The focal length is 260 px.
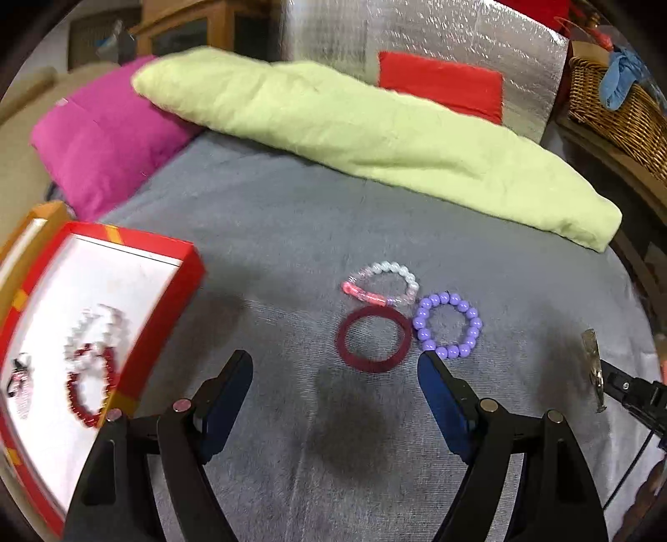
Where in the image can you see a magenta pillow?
(104, 146)

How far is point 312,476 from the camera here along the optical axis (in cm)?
10.7

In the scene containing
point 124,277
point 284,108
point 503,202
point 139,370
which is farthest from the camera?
point 503,202

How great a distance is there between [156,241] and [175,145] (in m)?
0.263

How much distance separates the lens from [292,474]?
10.7cm

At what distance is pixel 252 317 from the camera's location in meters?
0.170

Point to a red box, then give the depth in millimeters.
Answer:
[138, 367], 114 millimeters

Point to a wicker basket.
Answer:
(617,109)

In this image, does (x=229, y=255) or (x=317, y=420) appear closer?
(x=317, y=420)

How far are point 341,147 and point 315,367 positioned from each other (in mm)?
253

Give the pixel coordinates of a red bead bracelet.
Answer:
(90, 390)

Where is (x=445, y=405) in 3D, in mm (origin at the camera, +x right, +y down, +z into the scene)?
(41, 44, 80)

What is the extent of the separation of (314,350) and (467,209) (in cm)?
26.9

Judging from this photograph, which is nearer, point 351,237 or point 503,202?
point 351,237

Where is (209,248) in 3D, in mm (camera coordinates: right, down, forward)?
(-110, -33, 207)

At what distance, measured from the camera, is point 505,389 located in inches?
5.50

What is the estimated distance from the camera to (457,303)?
0.180m

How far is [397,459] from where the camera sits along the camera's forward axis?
0.115 m

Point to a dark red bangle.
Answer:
[374,343]

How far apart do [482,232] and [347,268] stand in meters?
0.178

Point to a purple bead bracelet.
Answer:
(447, 325)

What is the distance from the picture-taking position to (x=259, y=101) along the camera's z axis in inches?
9.90

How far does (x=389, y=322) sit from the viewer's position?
17.3 cm
